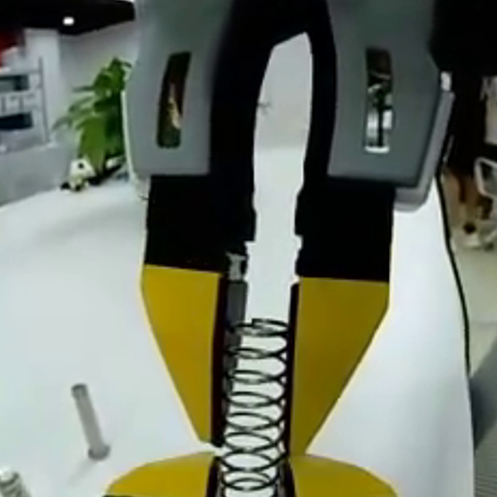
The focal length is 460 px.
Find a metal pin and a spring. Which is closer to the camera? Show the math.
Metal pin: at (13, 489), depth: about 19.1 cm
Spring: at (257, 349), depth: about 11.2 cm
Depths: 11.2 < 19.1
Answer: spring
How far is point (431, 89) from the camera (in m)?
0.099
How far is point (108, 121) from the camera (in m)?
0.797
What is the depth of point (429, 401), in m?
0.322
